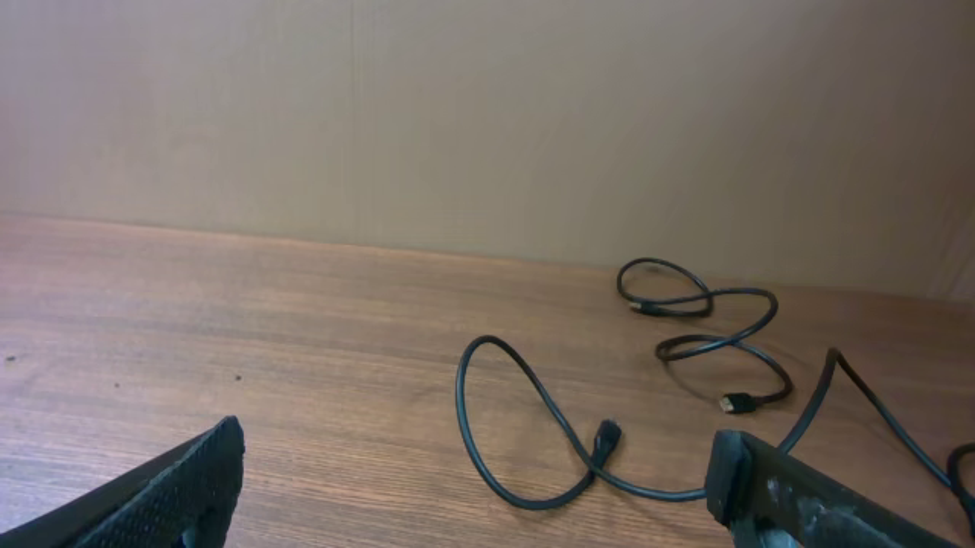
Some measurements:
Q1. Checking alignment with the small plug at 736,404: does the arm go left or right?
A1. To bring the tool in line with the small plug at 736,404, nudge it right.

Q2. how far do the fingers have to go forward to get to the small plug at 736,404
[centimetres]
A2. The gripper's remaining advance to be level with the small plug at 736,404 is 23.9 centimetres.

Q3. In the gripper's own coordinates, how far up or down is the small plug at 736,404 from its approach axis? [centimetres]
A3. The TCP, moving up or down in the gripper frame to center on the small plug at 736,404, needs to go 18.4 centimetres down.

